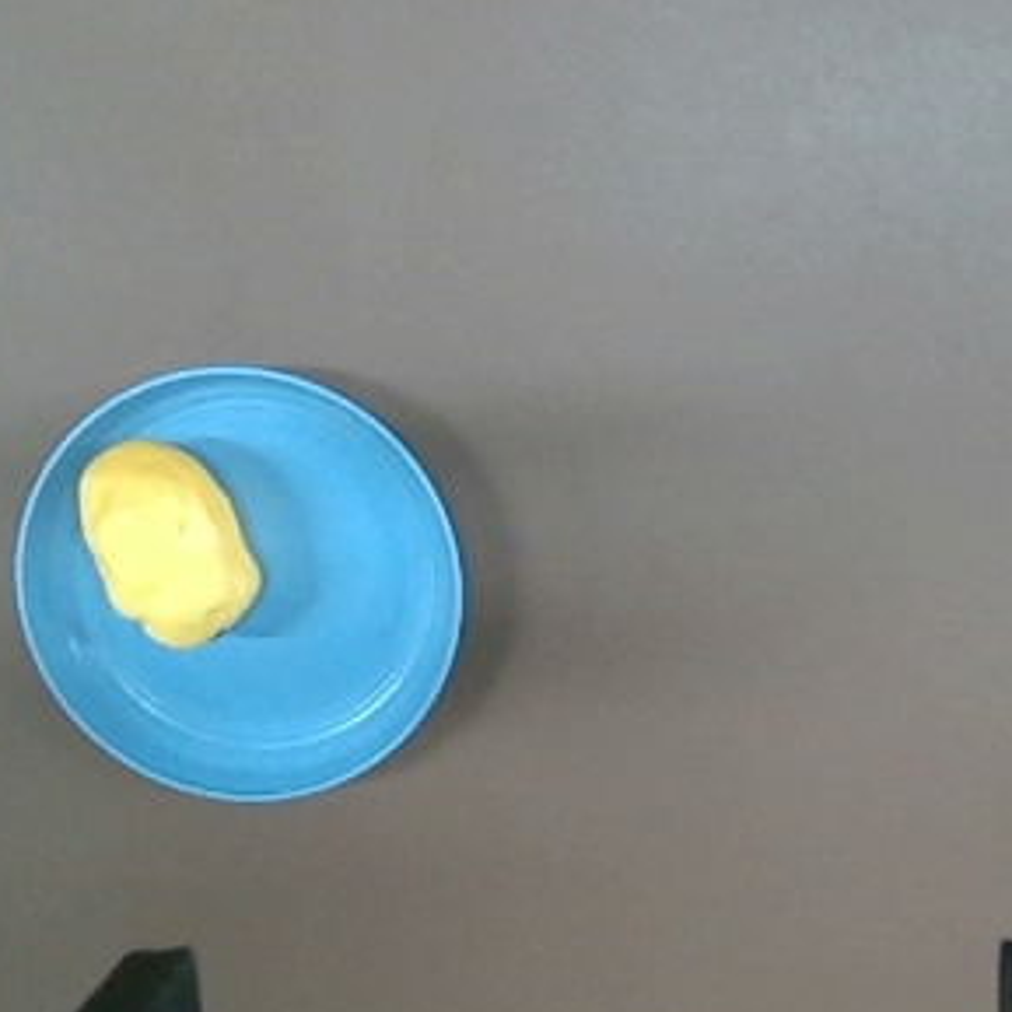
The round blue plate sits 62.0 cm from the camera.
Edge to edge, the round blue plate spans 19.5 cm.
